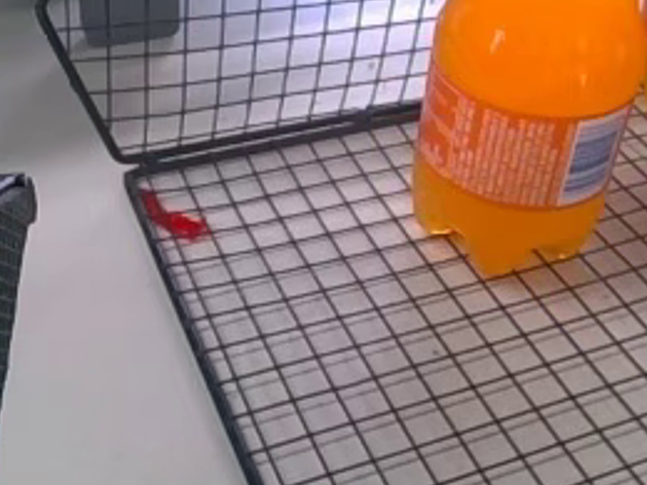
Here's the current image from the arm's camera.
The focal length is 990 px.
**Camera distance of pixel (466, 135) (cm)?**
I'd say 29.4 centimeters.

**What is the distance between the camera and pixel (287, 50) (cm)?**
I'd say 41.7 centimeters.

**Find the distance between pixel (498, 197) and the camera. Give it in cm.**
It's 30.0 centimeters away.

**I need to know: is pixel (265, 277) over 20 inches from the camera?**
nope

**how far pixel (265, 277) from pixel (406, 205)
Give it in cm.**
6.4 centimeters or so.

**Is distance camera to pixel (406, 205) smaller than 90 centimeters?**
yep

